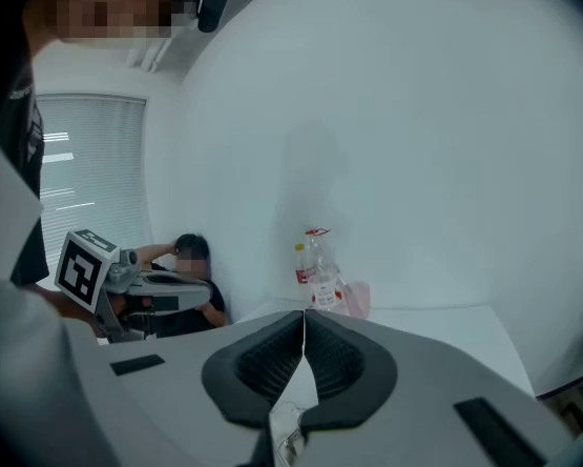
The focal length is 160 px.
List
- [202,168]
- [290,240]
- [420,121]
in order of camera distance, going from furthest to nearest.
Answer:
[202,168], [290,240], [420,121]

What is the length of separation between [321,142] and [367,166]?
0.517 ft

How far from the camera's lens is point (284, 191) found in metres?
0.548

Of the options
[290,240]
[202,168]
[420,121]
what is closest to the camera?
[420,121]

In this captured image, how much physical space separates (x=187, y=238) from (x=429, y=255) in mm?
1211

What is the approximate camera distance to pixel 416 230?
0.336 metres

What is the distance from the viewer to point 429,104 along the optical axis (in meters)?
0.245

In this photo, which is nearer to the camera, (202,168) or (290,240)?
(290,240)

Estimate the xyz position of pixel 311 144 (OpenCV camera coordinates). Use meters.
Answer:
(0.059, -0.278, 0.455)

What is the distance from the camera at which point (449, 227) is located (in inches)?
11.23

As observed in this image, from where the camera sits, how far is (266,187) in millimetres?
592

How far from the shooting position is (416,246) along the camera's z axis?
34.1cm

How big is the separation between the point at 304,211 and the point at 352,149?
0.241 m

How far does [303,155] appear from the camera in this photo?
47.9 centimetres

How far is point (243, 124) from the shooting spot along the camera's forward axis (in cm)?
60.7

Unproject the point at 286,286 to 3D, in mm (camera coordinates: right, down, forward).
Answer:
(-23, 218, 635)

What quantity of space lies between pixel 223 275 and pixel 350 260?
776 mm

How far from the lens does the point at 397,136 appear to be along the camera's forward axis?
315 mm

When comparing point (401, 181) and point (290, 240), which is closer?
point (401, 181)

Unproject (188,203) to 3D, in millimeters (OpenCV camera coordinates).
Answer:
(-729, -208, 1024)

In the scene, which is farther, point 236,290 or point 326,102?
point 236,290

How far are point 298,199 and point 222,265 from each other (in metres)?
0.658

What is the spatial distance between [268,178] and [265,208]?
117 millimetres
